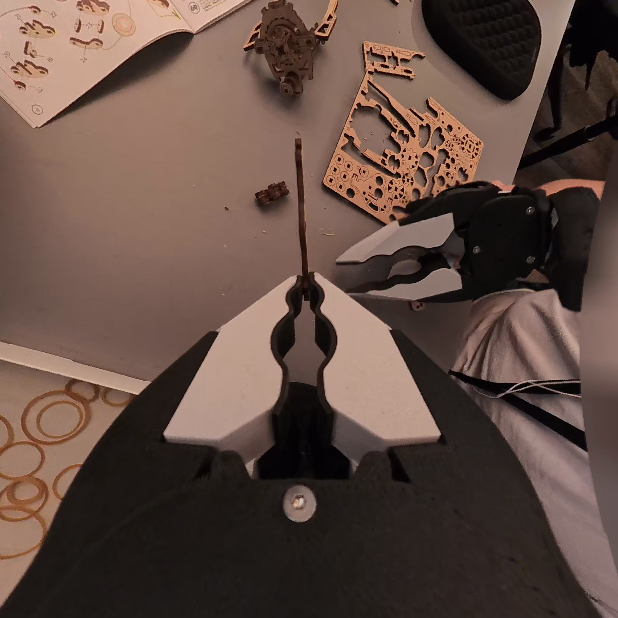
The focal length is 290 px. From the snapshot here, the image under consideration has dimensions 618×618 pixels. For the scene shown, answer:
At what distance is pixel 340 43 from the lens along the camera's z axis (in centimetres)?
29.1

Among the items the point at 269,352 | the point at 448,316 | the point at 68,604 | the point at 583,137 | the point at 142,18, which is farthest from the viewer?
the point at 583,137

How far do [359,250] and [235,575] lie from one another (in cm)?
23.8

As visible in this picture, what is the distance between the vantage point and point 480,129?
1.204 ft

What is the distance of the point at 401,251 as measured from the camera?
0.328 metres

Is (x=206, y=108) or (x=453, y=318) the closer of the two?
(x=206, y=108)

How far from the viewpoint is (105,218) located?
22.3 centimetres

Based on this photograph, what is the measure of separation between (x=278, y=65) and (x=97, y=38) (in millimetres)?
135

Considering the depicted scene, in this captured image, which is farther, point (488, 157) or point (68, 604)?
point (488, 157)

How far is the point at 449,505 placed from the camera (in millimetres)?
51

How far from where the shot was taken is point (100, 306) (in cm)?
22.5

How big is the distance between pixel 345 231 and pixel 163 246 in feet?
0.572

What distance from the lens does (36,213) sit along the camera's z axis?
20.7 cm

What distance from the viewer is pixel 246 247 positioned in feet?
0.868

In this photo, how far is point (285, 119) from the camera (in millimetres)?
273

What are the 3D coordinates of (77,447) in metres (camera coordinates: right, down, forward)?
(-0.176, 0.105, 0.222)

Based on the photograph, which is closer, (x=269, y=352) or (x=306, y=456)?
(x=269, y=352)

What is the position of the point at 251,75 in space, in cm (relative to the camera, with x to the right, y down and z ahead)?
(-5.2, -21.5, 25.9)

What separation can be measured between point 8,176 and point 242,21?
0.232 m

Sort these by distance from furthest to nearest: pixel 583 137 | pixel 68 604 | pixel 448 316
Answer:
pixel 583 137 → pixel 448 316 → pixel 68 604

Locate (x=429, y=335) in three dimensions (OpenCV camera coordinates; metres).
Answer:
(0.146, 0.031, 0.349)

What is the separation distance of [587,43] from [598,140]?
101.4 centimetres

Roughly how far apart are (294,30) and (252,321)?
0.259 meters
